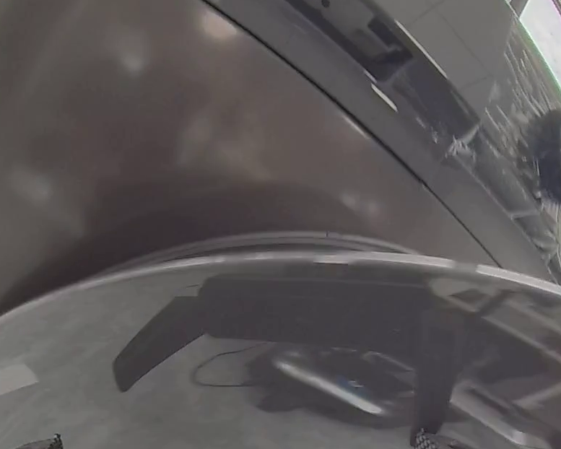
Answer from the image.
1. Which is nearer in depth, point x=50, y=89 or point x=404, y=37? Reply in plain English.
Point x=50, y=89 is nearer the lens.
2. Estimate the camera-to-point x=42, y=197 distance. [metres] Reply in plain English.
Around 0.130 m.
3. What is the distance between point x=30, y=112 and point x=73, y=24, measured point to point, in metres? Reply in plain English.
Roughly 0.037 m in a straight line.
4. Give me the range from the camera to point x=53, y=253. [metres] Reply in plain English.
0.137 m, roughly.
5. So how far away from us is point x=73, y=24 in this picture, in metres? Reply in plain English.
That's 0.117 m.
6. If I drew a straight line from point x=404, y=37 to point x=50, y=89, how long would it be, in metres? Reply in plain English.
Somewhere around 0.144 m.
